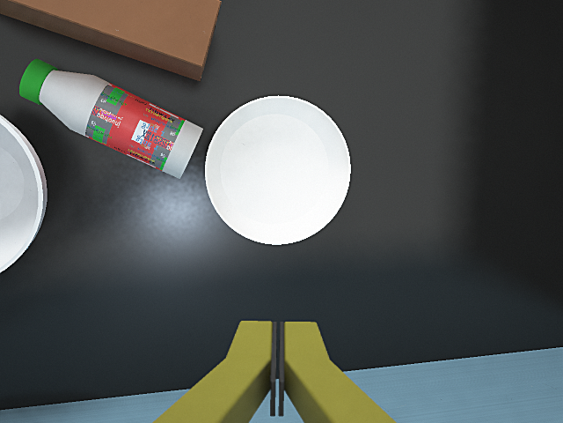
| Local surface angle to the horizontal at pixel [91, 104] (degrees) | 7 |
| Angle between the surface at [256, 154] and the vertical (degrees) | 90 |
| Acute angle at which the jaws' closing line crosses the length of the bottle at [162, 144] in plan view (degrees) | 25 |
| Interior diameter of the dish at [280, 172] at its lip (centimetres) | 12.1 |
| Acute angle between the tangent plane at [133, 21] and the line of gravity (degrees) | 90 |
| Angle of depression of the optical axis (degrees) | 75 |
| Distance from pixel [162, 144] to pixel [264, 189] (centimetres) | 10.0 |
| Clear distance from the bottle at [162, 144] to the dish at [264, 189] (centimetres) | 1.0 |
